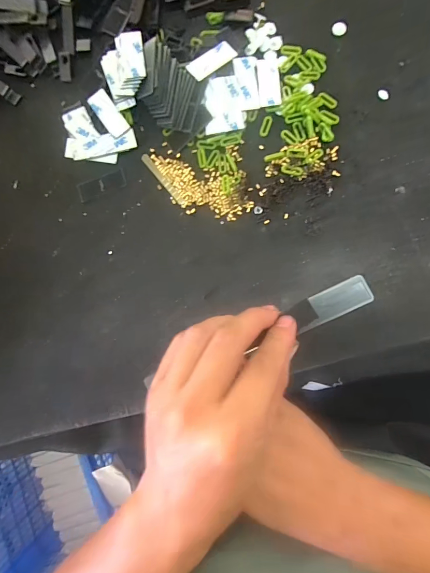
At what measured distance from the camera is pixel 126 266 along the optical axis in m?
0.309

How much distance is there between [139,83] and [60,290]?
8.63 inches

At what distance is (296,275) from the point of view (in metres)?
0.285

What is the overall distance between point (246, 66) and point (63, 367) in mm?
350

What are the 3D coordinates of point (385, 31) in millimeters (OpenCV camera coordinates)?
(159, -238, 285)

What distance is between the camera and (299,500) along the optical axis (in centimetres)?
21.8

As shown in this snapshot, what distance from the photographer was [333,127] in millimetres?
287

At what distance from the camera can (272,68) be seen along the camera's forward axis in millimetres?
294

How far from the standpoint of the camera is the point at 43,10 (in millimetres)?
318

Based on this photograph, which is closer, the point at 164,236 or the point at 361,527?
the point at 361,527

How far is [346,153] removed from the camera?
28.5cm

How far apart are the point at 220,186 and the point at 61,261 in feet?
0.598

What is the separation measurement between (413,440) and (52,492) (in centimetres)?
78.7

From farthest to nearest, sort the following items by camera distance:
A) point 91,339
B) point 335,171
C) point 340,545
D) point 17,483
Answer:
point 17,483
point 91,339
point 335,171
point 340,545

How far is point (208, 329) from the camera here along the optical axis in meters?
0.192

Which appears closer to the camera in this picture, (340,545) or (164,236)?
(340,545)

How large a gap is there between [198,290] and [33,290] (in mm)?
175

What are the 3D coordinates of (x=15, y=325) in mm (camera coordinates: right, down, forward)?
(-209, 41, 321)

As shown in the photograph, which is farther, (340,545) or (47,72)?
(47,72)

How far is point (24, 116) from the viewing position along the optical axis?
0.330 m

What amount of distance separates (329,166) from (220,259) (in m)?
0.133

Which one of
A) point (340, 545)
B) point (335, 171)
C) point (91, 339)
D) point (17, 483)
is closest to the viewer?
point (340, 545)

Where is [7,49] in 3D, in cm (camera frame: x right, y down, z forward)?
(-21.6, -24.6, 31.8)
